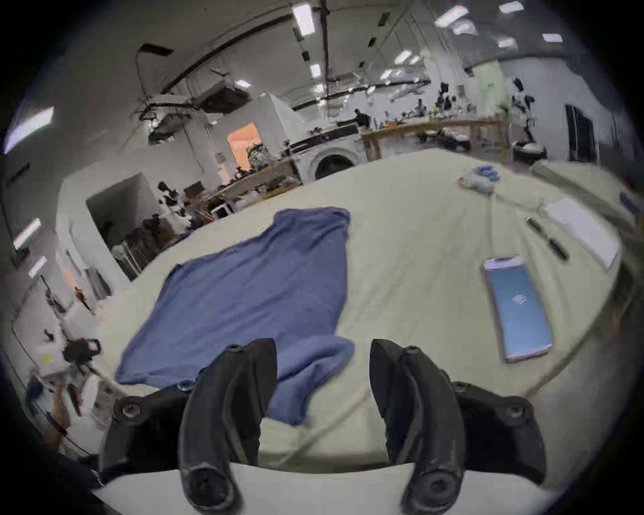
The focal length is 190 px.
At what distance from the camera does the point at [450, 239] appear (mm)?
around 282 millimetres

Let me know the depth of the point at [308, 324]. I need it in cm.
around 25.5 centimetres

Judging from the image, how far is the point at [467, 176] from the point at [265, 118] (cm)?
around 664.7 centimetres

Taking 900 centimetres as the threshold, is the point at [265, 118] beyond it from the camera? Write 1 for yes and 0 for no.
0

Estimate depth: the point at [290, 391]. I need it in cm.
around 17.2 centimetres

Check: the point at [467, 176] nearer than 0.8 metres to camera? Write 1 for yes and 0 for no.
1

